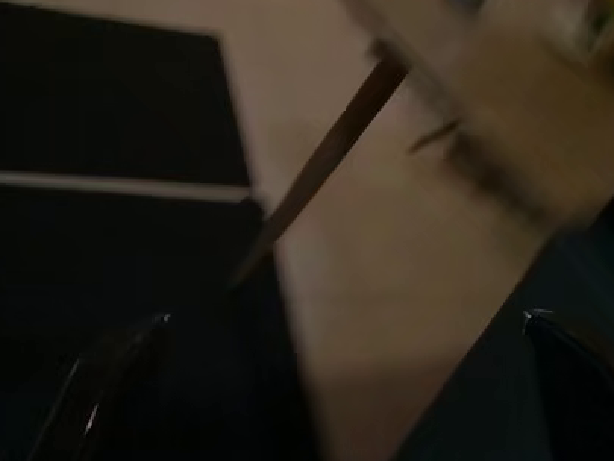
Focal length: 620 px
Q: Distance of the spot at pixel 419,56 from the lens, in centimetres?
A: About 64.9 cm.
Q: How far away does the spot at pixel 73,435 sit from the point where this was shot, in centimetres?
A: The depth is 7.6 cm.
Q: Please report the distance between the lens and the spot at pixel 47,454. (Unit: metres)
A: 0.072 m.
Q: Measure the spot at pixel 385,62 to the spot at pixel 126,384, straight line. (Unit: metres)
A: approx 0.712 m
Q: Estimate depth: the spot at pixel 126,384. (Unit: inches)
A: It's roughly 3.5 in from the lens.
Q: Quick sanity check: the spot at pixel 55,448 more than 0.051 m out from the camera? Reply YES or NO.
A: YES
